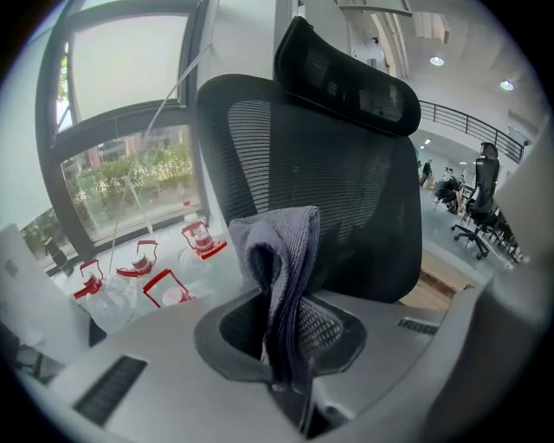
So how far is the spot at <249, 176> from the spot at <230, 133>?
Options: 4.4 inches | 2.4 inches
2.4 inches
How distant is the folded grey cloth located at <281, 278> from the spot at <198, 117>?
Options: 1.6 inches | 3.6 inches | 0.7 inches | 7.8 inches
7.8 inches
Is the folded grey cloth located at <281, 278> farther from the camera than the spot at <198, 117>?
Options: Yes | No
No
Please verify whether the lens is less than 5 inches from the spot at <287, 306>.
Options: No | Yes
Yes
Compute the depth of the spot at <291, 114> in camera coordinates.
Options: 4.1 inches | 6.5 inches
6.5 inches
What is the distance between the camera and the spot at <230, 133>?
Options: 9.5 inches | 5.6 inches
5.6 inches
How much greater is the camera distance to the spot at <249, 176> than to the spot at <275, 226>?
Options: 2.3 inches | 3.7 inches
2.3 inches
